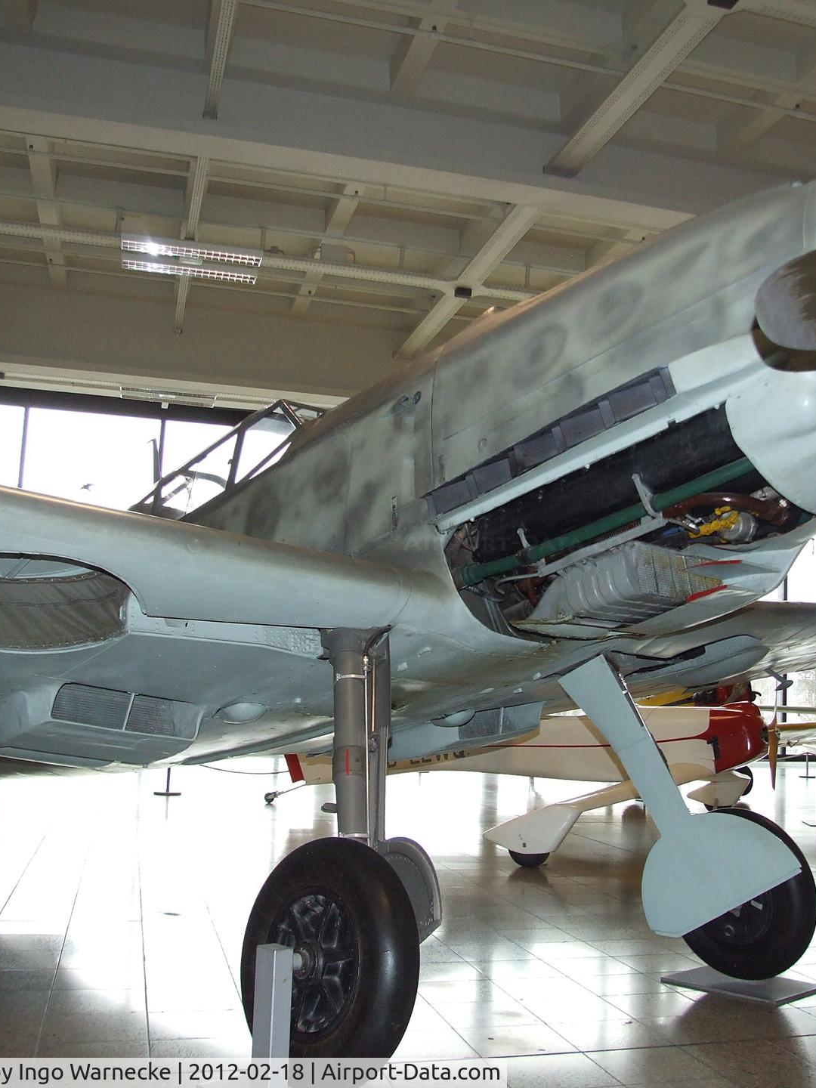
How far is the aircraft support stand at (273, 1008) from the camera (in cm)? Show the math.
Endpoints: (276, 944), (270, 1058)
Physical span ≈ 27.5 cm
Span in the image = √((276 - 270)² + (1058 - 944)²) = 114 px
Focal length ≈ 1050 px
Distance from the camera = focal length × physical span / span in the image = 1050 × 27.5 / 114 = 253.3 cm
